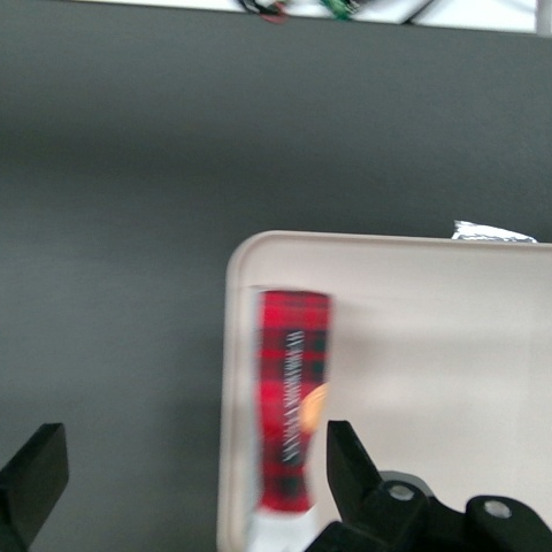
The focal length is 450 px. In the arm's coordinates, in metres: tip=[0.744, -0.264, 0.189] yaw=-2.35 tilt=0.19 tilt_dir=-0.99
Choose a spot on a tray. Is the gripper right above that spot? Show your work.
Tray: at (459, 365)
Spot straight below the gripper: (200, 355)
Gap right in the image: about 0.202 m
Gap up in the image: about -0.011 m
Image right, in the arm's axes = (cos(yaw), sin(yaw)) = (cos(-2.35), sin(-2.35)) = (-0.703, -0.711)
Image up, in the arm's axes = (-sin(yaw), cos(yaw)) = (0.711, -0.703)
Move = gap right * image right + gap up * image up = 0.202 * (-0.703, -0.711) + (-0.011) * (0.711, -0.703) = (-0.150, -0.136) m
Goal = tip + move = (0.744, -0.264) + (-0.150, -0.136) = (0.594, -0.400) m
Length of the move = sqrt((-0.150)^2 + (-0.136)^2) = 0.202 m
Lined up (within 0.02 m)? 0.202 >= 0.02, so no
